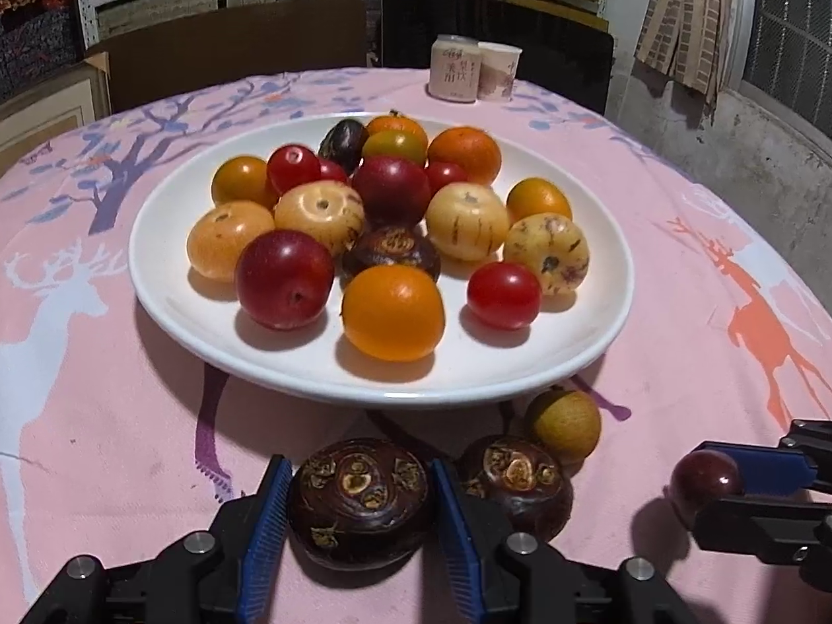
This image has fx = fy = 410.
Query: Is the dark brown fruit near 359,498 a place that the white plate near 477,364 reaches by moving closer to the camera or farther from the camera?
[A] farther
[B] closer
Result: B
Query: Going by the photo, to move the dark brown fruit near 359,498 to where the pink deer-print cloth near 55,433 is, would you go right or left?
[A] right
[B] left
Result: B
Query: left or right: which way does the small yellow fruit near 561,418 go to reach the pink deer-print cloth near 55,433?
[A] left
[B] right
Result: A
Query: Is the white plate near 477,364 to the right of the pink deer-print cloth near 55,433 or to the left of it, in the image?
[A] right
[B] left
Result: A
